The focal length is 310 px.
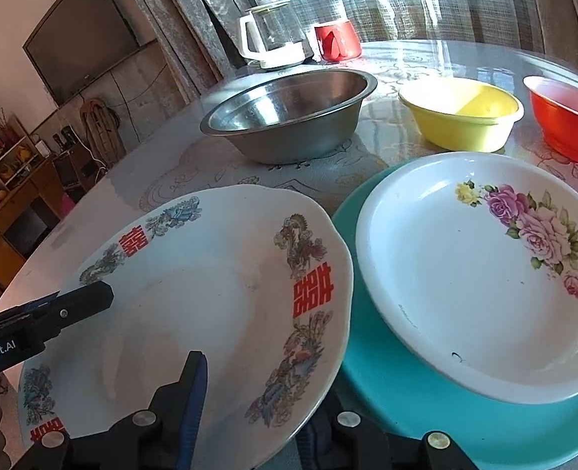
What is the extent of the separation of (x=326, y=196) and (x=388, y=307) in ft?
0.426

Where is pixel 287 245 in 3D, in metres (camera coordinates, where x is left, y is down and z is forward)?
(0.001, 0.005, 0.145)

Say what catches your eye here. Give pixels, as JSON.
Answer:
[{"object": "teal plate", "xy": [499, 428]}]

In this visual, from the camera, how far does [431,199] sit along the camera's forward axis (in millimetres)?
171

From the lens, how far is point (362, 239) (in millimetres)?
139

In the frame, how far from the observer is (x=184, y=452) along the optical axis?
0.193 ft

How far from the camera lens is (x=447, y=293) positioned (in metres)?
0.130

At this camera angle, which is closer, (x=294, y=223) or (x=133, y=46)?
(x=294, y=223)

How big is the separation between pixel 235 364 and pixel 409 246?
4.10 inches

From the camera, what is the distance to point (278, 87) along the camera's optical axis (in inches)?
13.23

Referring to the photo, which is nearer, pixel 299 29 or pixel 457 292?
pixel 457 292

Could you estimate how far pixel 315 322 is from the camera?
0.341 ft

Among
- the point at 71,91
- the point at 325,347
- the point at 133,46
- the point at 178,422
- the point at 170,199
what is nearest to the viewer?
the point at 178,422

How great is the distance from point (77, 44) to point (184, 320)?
1946 millimetres

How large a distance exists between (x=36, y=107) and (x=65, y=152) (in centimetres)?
60.2

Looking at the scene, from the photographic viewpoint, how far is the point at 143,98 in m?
1.459

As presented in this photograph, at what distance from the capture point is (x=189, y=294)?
0.543ft

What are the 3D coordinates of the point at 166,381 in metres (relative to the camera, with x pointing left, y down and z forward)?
(0.058, 0.070, 0.127)
